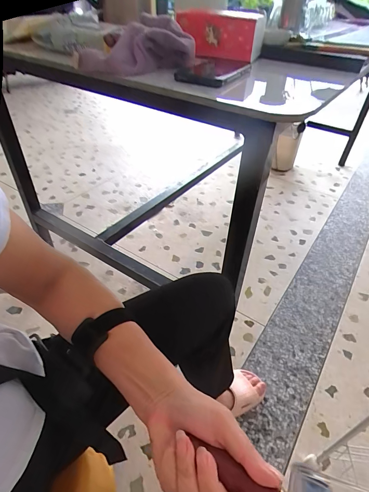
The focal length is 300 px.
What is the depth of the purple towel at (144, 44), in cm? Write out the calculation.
Edge pixels: (78, 60), (194, 39)
True span ≈ 18.5 cm
Span in the image = √((194 − 78)² + (60 − 39)²) = 118 px
Depth = focal length × true span / span in the image = 300 × 18.5 / 118 = 47.0 cm
